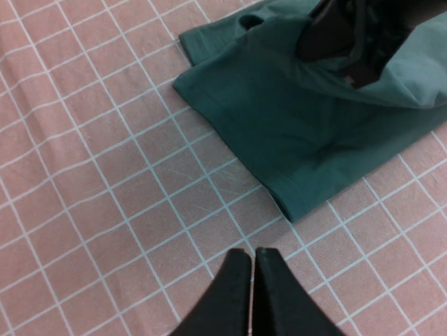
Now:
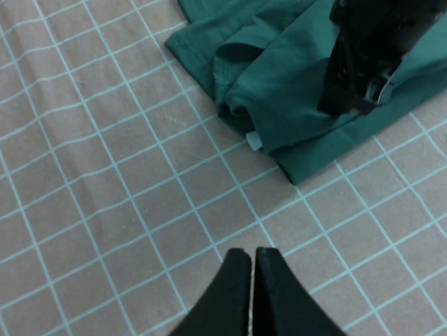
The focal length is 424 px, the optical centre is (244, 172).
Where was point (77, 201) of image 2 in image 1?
[94, 259]
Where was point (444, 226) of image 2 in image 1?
[434, 271]
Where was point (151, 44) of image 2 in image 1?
[155, 97]
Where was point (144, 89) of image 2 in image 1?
[150, 144]
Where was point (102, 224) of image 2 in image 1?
[118, 280]
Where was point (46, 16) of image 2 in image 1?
[50, 69]
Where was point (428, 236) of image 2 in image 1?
[420, 281]
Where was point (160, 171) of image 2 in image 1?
[170, 225]
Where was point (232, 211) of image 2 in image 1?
hidden
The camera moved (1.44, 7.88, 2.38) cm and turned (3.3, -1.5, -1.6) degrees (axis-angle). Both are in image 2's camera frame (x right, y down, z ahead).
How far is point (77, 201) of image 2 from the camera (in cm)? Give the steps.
In image 1: (94, 259)
Lens distortion: small
Corrected for the turn = (94, 259) rotated by (-3.3, 1.5, 1.6) degrees = (102, 280)
Disparity in y = 280 − 201 = 79 px
Pixels from centre = 280 − 172 = 108 px
Depth = (focal length × move down − pixels from centre × move ahead) ÷ disparity = (424 × 7.88 − 108 × 2.38) ÷ 79 = (3341.12 − 257.04) ÷ 79 = 3084.08 ÷ 79 = 39.0 cm
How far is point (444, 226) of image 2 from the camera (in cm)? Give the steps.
In image 1: (434, 271)
Lens distortion: small
Corrected for the turn = (434, 271) rotated by (-3.3, 1.5, 1.6) degrees = (447, 304)
Disparity in y = 304 − 226 = 78 px
Pixels from centre = 304 − 172 = 132 px
Depth = (focal length × move down − pixels from centre × move ahead) ÷ disparity = (424 × 7.88 − 132 × 2.38) ÷ 78 = (3341.12 − 314.16) ÷ 78 = 3026.96 ÷ 78 = 38.8 cm
